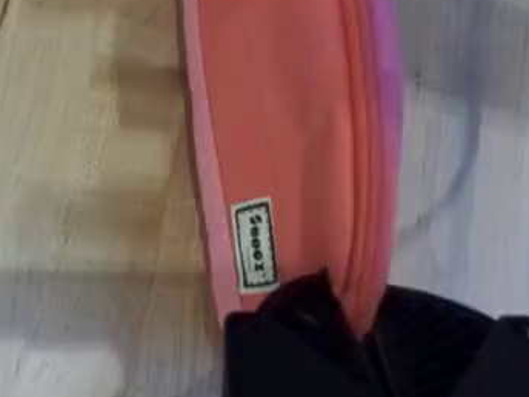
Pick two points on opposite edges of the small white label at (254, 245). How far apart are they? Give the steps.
True size ≈ 3.4 cm
Opposite edges: (250, 201), (259, 291)
Size in pixels = √((259 - 250)² + (291 - 201)²) = 90 px
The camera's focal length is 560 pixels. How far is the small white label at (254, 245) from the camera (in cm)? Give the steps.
Distance = focal length × true size / size in pixels = 560 × 3.4 / 90 = 21.2 cm
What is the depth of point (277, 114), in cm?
20.0
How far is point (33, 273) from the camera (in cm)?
24.8
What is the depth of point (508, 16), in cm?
32.4
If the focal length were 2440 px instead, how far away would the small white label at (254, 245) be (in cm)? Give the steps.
Distance = focal length × true size / size in pixels = 2440 × 3.4 / 90 = 92.2 cm
